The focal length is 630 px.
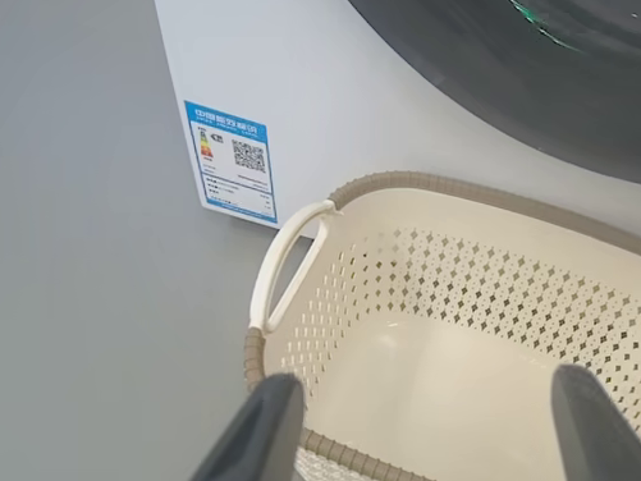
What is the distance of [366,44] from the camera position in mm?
383

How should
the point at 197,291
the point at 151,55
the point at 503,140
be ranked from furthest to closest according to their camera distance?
the point at 151,55 > the point at 197,291 > the point at 503,140

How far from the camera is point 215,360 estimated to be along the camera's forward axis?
0.489 metres

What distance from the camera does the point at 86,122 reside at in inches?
26.15

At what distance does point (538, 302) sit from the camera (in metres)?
0.457

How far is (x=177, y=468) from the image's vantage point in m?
0.433

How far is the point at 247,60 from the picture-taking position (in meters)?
0.427

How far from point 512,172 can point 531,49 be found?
11.3 centimetres

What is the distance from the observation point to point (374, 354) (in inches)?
19.32

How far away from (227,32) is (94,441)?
11.24 inches

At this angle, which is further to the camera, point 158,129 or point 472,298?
point 158,129

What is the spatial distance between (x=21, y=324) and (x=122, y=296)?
7.2 centimetres

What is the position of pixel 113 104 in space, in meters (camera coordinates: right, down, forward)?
(-0.204, -0.136, 0.686)

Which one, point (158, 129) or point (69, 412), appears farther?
point (158, 129)

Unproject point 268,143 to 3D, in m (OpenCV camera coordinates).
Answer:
(-0.036, -0.070, 0.476)

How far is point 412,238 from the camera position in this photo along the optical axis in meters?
0.458

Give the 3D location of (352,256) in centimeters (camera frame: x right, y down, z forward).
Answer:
(2.4, 1.2, 44.8)

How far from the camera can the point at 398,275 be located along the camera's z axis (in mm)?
483

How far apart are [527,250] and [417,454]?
169 mm

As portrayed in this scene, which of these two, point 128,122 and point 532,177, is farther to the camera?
point 128,122

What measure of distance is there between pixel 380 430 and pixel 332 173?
0.635 ft

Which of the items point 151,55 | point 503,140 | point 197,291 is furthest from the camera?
point 151,55

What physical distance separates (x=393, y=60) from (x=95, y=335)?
0.305m
